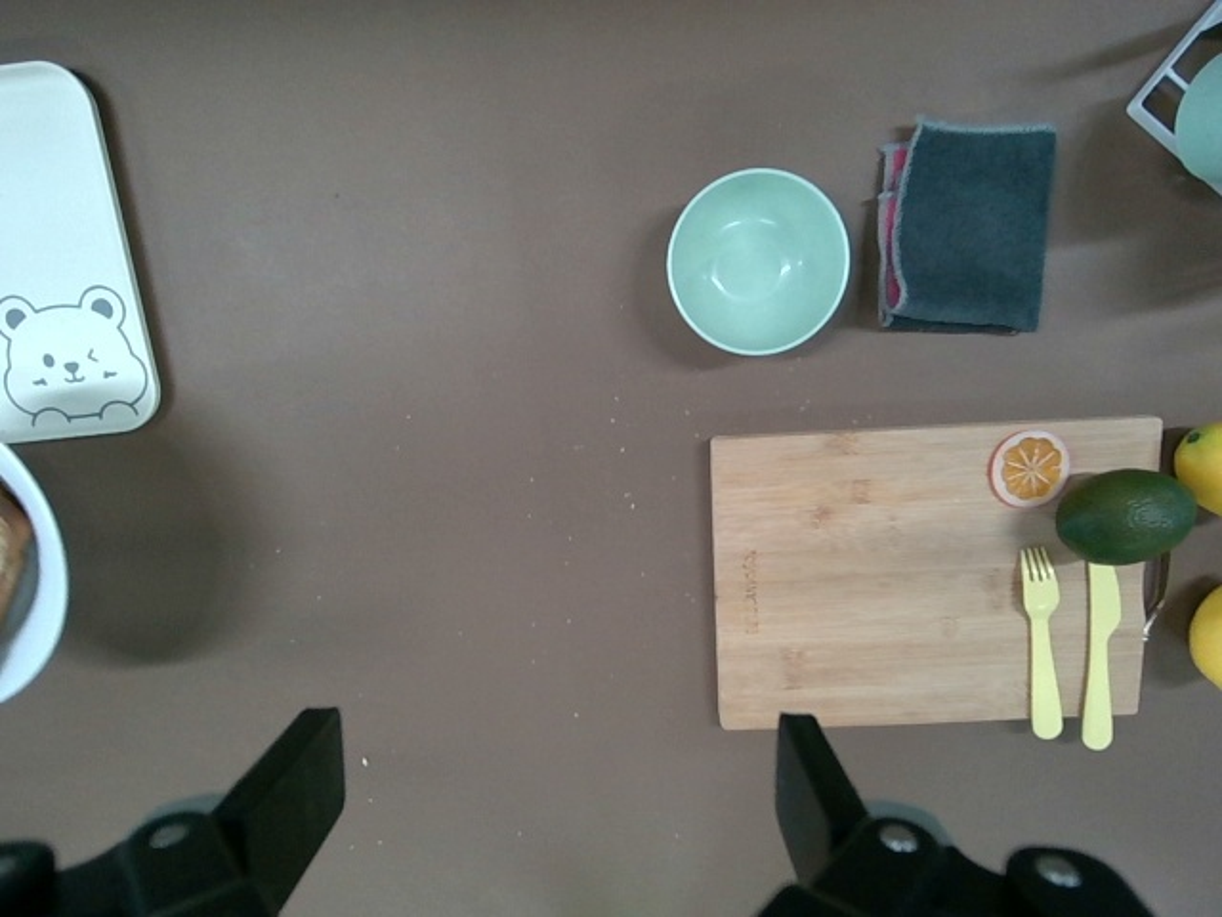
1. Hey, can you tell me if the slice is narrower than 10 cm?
yes
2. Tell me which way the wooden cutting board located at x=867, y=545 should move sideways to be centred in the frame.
left
